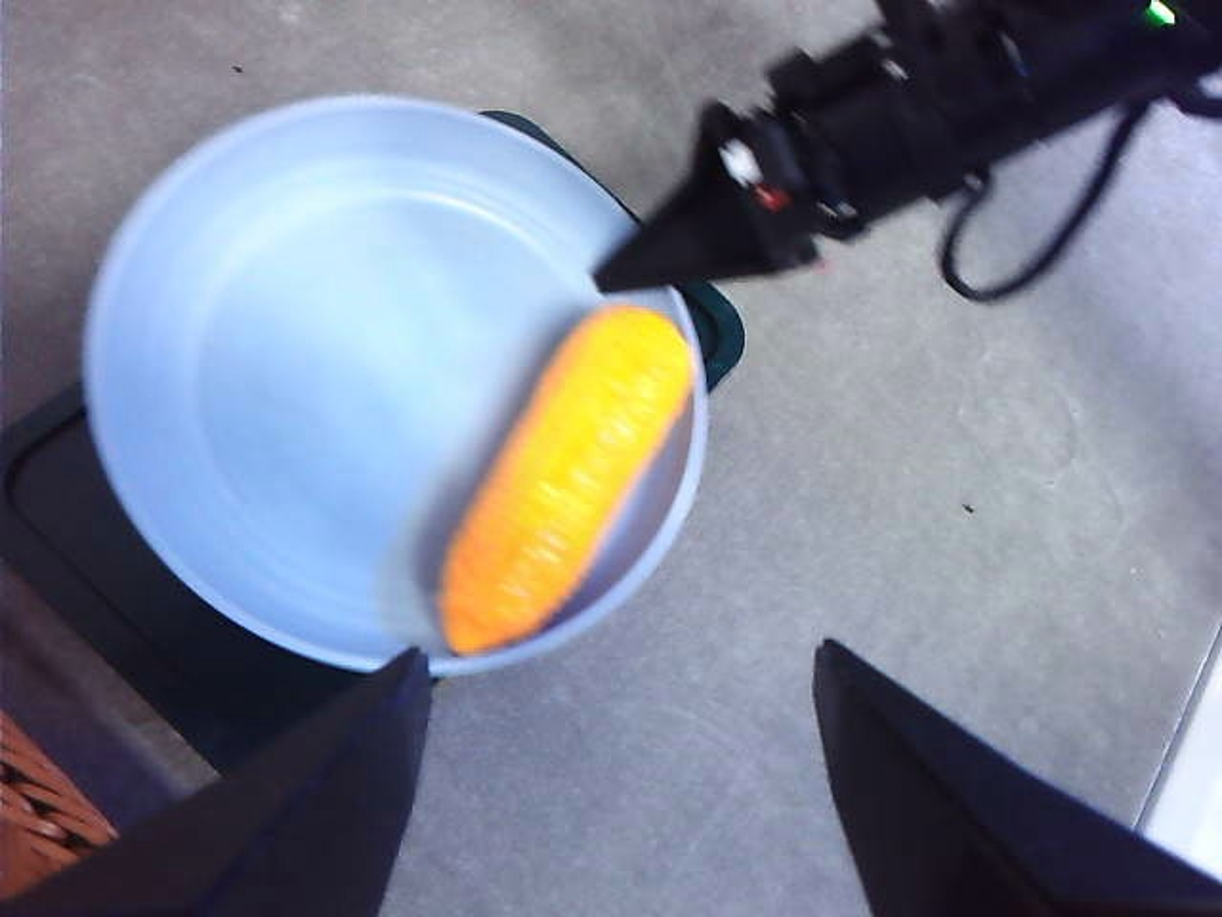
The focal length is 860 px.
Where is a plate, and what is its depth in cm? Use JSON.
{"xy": [289, 383], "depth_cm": 29.6}
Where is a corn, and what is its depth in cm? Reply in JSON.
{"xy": [564, 480], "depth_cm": 27.3}
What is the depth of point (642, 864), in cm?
30.9
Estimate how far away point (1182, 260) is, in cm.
49.8
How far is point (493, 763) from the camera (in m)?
0.307
